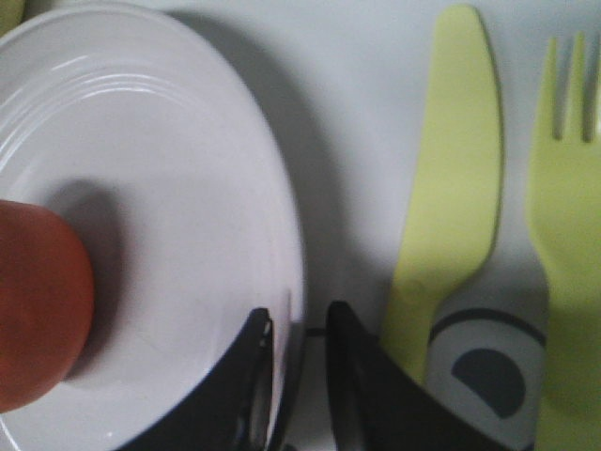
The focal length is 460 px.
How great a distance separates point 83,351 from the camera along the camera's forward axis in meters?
0.167

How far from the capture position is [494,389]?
11.3 centimetres

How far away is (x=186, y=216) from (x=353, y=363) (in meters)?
0.089

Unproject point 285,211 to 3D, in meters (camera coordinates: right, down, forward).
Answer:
(-0.004, -0.001, 0.137)

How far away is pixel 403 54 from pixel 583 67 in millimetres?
46

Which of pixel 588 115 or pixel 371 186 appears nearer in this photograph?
pixel 588 115

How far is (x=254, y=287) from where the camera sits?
0.141 m

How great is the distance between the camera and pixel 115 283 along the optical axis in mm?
164

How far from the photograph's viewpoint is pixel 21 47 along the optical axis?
0.173 meters

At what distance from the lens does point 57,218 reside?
0.160m

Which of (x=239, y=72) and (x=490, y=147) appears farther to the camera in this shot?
(x=239, y=72)

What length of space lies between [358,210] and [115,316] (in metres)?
0.094

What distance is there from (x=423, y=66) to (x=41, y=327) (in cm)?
13.4

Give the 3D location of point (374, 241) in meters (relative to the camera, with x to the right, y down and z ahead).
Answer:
(0.022, 0.008, 0.132)

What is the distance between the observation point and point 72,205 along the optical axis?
0.176 m

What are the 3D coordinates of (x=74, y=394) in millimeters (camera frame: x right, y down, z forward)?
(-79, 64, 166)

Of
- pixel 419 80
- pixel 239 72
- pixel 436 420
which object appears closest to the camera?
pixel 436 420

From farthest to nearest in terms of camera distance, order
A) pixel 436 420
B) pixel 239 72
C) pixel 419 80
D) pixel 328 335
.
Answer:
pixel 239 72
pixel 419 80
pixel 328 335
pixel 436 420

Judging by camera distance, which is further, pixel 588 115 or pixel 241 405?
pixel 588 115

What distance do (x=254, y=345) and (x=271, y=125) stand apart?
8.2cm

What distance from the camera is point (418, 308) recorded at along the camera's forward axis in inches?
4.80

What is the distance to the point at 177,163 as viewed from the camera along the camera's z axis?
15.9 centimetres

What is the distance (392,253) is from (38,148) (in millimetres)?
145
